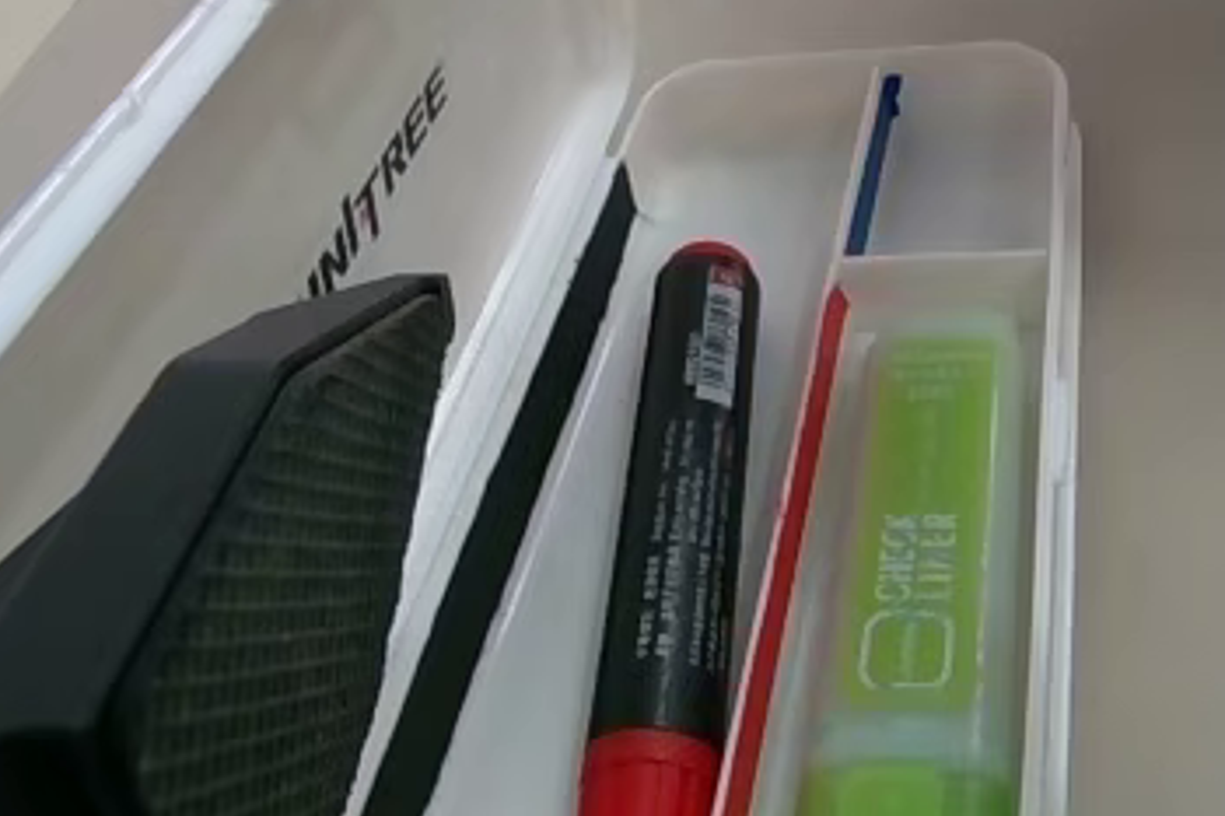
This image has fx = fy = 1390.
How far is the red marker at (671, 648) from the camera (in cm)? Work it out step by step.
Physical size ≈ 1.7 cm
Opposite edges: (605, 638), (729, 657)
Size in the image = sqrt((729 - 605)^2 + (657 - 638)^2) = 125 px
Depth = focal length * physical size / size in the image = 1390 * 1.7 / 125 = 18.9 cm
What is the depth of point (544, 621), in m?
0.213
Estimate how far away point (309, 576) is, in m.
0.075
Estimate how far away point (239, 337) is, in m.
0.083
